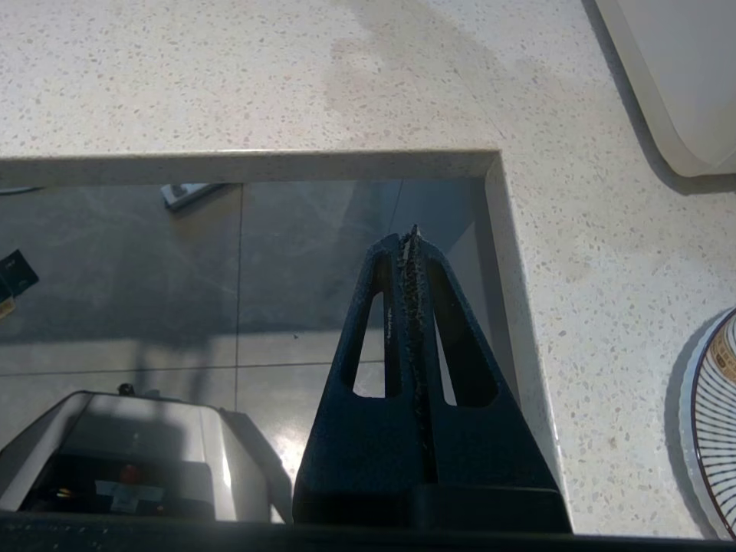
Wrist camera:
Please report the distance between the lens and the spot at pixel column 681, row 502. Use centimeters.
28.3 cm
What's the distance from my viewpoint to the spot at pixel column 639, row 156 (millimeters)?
360 mm
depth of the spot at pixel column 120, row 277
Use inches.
46.4 in
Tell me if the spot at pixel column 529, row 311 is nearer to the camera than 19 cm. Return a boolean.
false
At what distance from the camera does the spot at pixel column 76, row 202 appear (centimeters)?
124.0 cm
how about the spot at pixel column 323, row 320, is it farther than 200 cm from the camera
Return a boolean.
false
